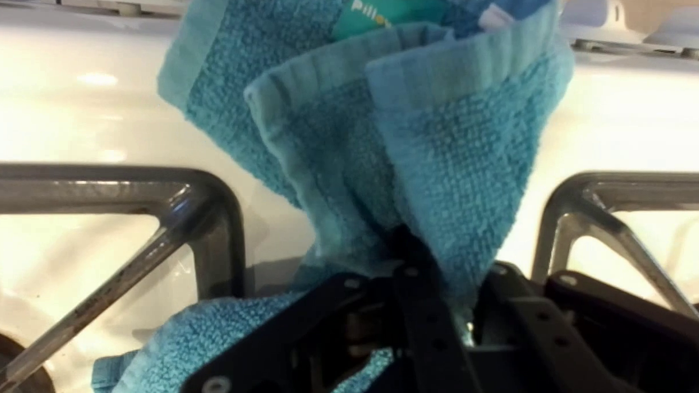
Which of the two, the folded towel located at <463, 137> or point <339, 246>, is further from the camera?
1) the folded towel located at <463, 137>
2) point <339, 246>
2
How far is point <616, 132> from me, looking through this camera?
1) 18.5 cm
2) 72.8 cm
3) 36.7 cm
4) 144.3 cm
1
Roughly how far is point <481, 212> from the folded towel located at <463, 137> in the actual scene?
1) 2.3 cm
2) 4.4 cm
1
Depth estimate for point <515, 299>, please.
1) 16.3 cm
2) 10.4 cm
2
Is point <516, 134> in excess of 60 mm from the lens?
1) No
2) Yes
2
